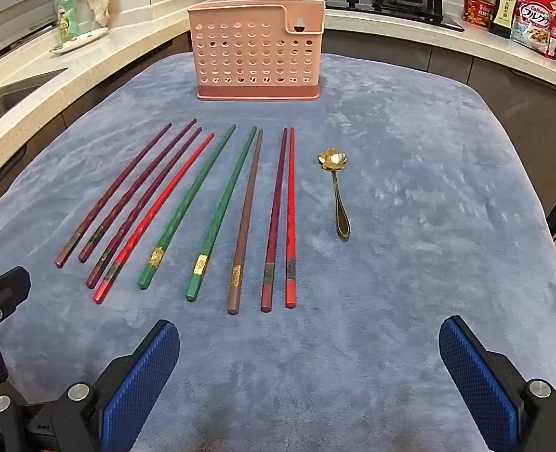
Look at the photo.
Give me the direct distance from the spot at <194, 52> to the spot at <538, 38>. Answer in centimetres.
Somewhere around 108.7 centimetres.
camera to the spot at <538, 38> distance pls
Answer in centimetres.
I'd estimate 67.4 centimetres.
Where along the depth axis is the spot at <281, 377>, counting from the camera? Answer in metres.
It's 0.192 metres away.
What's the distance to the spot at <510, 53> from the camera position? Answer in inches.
The spot at <510, 53> sits about 23.3 inches away.
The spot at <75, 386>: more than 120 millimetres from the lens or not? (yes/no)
no
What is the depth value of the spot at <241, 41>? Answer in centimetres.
Its depth is about 38.2 centimetres.
